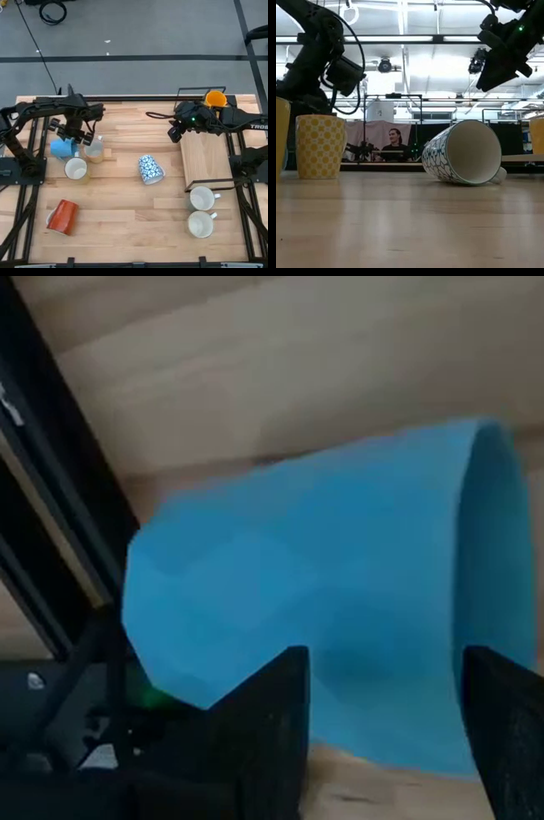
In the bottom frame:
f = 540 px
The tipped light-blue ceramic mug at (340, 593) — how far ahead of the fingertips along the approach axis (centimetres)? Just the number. 0.8
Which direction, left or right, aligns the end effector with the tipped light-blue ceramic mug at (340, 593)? left
